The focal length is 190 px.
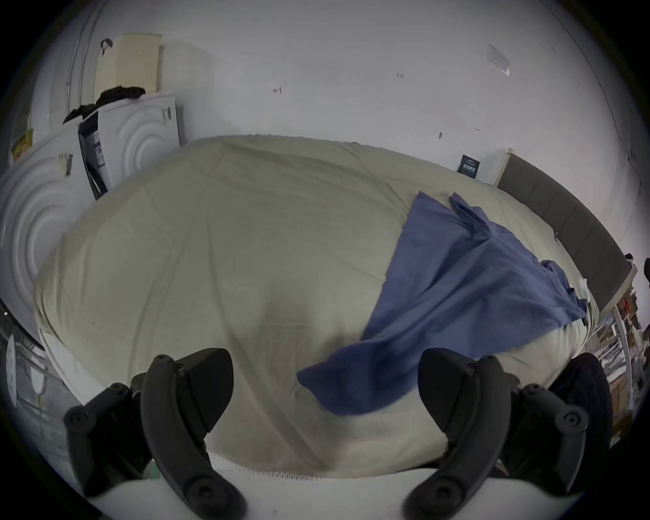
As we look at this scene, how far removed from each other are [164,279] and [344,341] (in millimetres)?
217

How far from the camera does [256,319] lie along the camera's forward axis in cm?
16.8

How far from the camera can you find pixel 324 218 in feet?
0.954

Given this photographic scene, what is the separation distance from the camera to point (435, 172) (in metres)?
0.714

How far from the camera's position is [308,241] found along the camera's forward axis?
0.251 m

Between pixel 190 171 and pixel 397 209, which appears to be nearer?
pixel 397 209

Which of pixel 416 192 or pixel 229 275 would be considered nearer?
pixel 229 275

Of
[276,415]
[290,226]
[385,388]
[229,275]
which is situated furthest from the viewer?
[290,226]

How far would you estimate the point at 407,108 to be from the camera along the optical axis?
0.802m

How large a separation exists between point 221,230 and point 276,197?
11.8cm

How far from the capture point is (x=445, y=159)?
3.246 ft

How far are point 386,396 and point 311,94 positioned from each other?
1.199 meters

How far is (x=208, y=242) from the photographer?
229mm

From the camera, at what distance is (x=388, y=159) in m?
0.688

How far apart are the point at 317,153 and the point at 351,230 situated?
0.422 meters

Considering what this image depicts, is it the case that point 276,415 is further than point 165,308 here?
No

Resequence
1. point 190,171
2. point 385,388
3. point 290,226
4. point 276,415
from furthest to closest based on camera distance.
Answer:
1. point 190,171
2. point 290,226
3. point 385,388
4. point 276,415

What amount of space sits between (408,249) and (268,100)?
1.100 metres

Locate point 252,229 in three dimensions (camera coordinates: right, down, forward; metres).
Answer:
(-0.102, -0.044, 0.256)

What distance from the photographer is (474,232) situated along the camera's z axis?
32.7cm

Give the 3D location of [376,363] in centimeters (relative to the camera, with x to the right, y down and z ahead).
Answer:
(4.6, 9.0, 15.1)

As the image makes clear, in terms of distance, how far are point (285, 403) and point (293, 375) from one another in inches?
0.97

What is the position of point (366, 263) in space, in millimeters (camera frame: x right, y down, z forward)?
(51, 3, 235)
